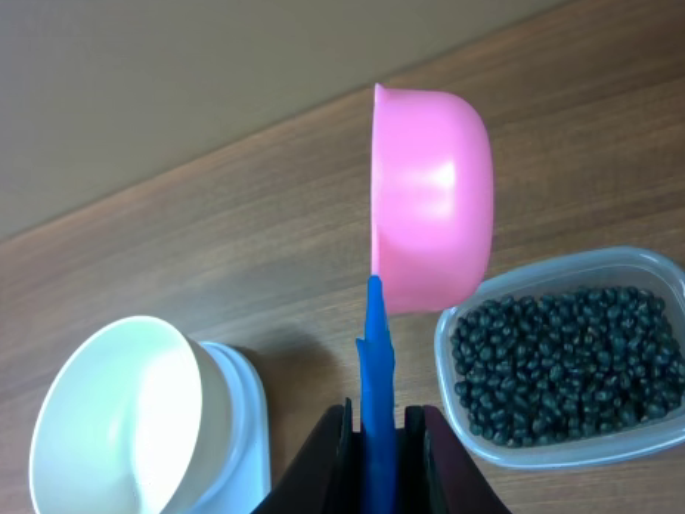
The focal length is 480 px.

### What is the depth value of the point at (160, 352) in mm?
around 435 mm

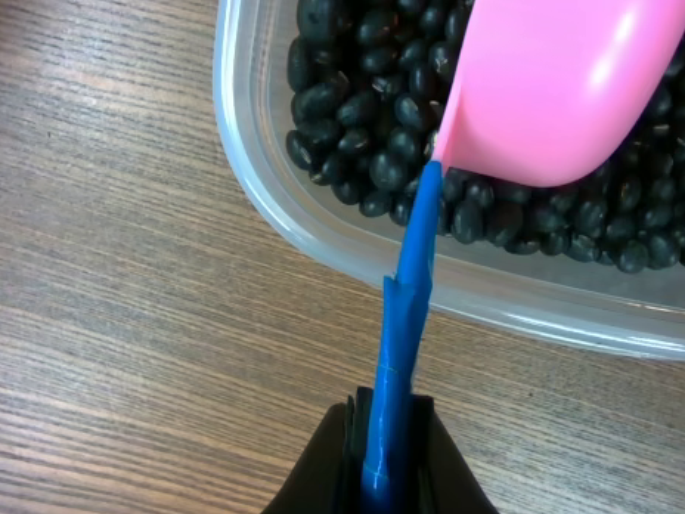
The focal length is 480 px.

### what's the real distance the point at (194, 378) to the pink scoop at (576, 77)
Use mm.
around 169 mm

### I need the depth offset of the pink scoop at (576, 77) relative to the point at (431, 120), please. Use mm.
around -24 mm

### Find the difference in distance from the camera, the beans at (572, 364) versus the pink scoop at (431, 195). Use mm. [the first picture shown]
around 160 mm

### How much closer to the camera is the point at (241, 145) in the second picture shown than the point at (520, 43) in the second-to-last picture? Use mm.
365 mm

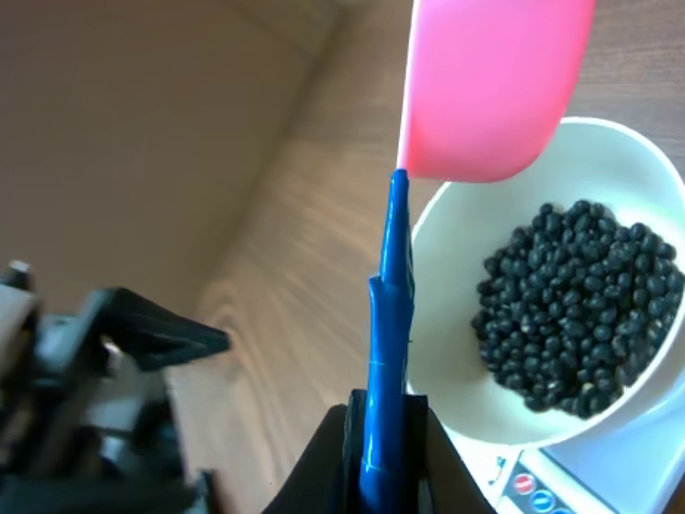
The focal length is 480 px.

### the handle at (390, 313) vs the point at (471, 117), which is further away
the point at (471, 117)

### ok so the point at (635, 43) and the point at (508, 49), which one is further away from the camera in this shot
the point at (635, 43)

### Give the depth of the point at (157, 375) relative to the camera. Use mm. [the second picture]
around 196 mm

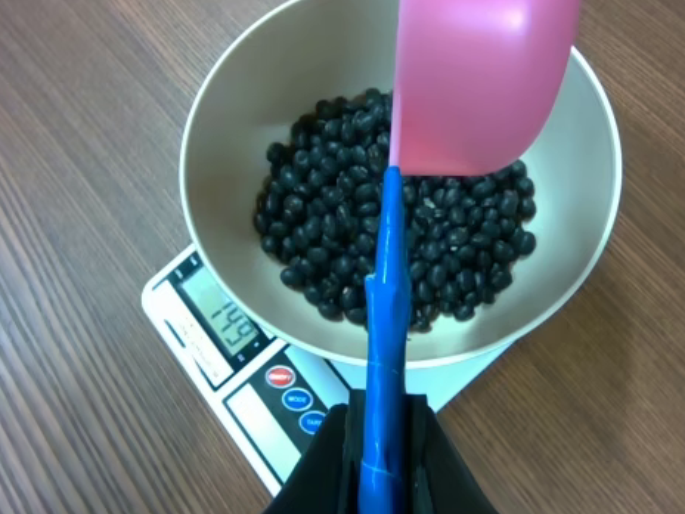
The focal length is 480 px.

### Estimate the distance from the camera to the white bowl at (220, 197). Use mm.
around 208 mm

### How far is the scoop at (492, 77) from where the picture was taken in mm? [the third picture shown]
around 107 mm

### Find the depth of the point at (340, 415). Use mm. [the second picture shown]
around 85 mm

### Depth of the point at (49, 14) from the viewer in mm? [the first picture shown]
around 438 mm

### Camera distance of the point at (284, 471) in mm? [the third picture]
around 512 mm

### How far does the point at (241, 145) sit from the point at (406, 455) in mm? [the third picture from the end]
around 67 mm

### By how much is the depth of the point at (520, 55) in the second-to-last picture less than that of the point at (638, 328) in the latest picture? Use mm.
141 mm

